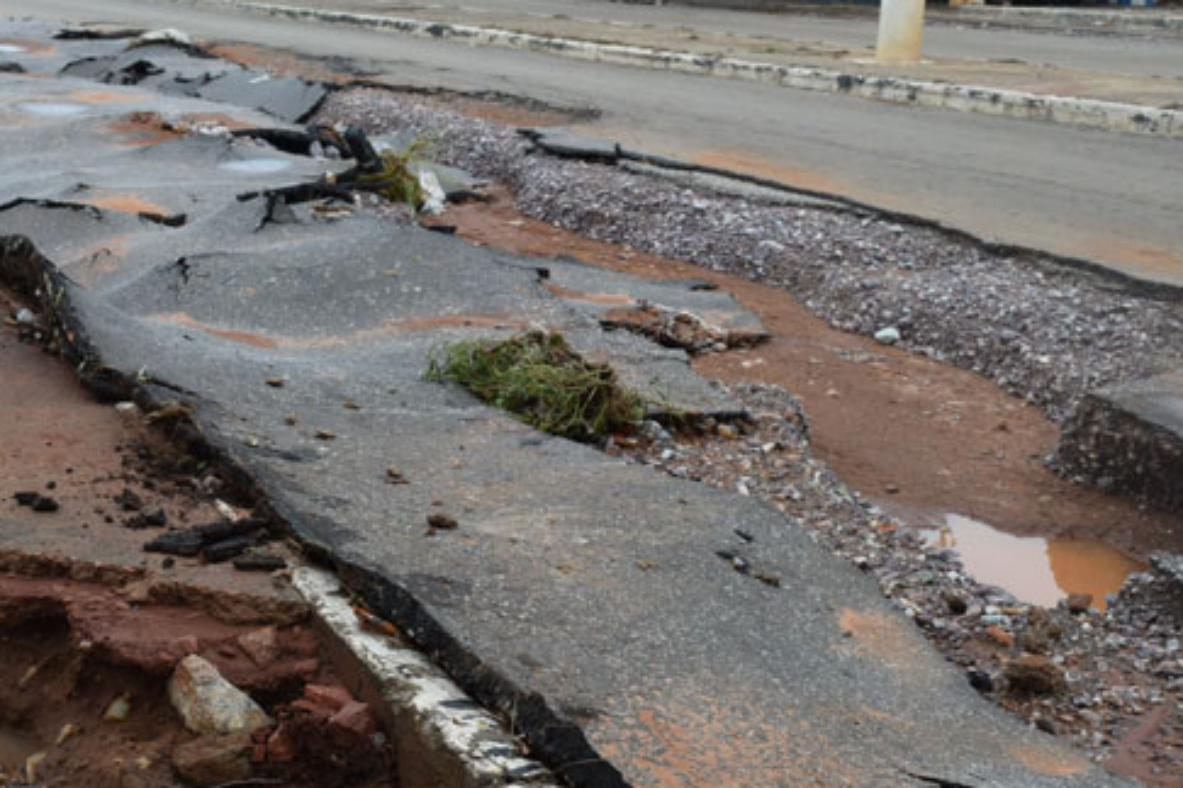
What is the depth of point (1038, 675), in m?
3.398
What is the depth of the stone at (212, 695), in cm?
304.5
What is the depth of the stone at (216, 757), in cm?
290.2
